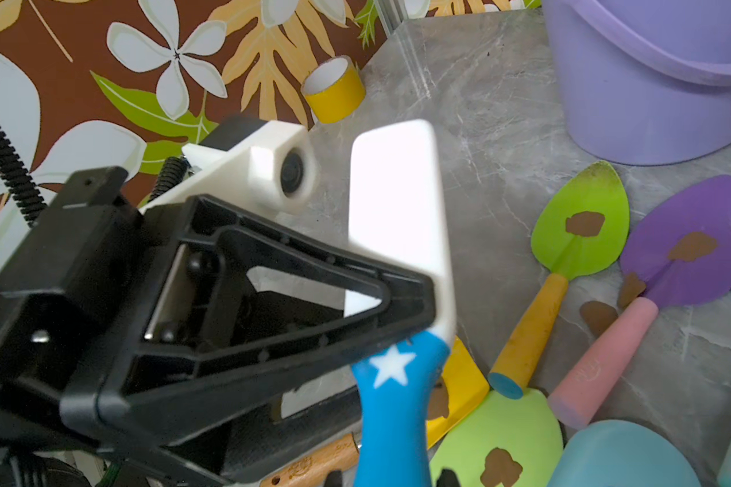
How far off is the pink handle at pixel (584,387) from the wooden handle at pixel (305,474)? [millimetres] About 207 millimetres.
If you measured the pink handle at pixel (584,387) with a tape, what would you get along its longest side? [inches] About 4.1 inches.
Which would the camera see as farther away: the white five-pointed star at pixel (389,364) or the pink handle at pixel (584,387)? The pink handle.
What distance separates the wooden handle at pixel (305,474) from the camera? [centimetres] About 29.5 centimetres.
